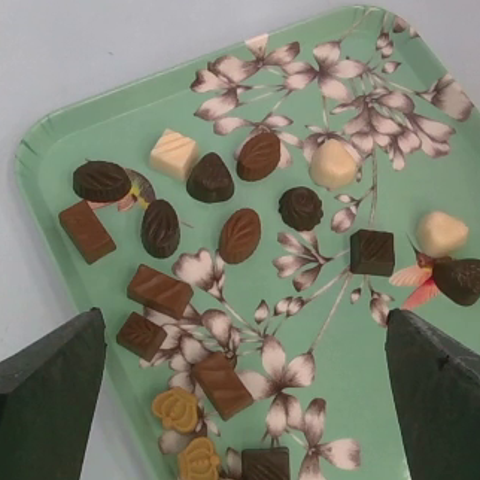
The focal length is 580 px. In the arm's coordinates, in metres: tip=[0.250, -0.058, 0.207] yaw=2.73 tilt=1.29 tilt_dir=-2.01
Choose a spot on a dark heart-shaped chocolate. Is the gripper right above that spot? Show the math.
Dark heart-shaped chocolate: at (462, 280)
Spot straight below the gripper: (216, 424)
Gap right in the picture ≈ 0.150 m
Gap up in the picture ≈ 0.085 m
Picture right, in the arm's axes = (cos(yaw), sin(yaw)) = (cos(2.73), sin(2.73)) = (-0.916, 0.400)
Picture up, in the arm's axes = (-sin(yaw), cos(yaw)) = (-0.400, -0.916)
Move = gap right × picture right + gap up × picture up = 0.150 × (-0.916, 0.400) + 0.085 × (-0.400, -0.916) = (-0.171, -0.018) m
Goal = tip + move = (0.250, -0.058) + (-0.171, -0.018) = (0.079, -0.076) m
Length of the move = √((-0.171)² + (-0.018)²) = 0.172 m
Lined up (within 0.02 m)? 0.172 ≥ 0.02, so no
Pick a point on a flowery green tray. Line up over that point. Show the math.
Flowery green tray: at (351, 75)
Spot straight below the gripper: (216, 424)
Gap right in the picture ≈ 0.094 m
Gap up in the picture ≈ 0.252 m
Picture right, in the arm's axes = (cos(yaw), sin(yaw)) = (cos(2.73), sin(2.73)) = (-0.916, 0.400)
Picture up, in the arm's axes = (-sin(yaw), cos(yaw)) = (-0.400, -0.916)
Move = gap right × picture right + gap up × picture up = 0.094 × (-0.916, 0.400) + 0.252 × (-0.400, -0.916) = (-0.187, -0.193) m
Goal = tip + move = (0.250, -0.058) + (-0.187, -0.193) = (0.063, -0.251) m
Length of the move = √((-0.187)² + (-0.193)²) = 0.269 m
Lined up already (within 0.02 m)? 0.269 ≥ 0.02, so no
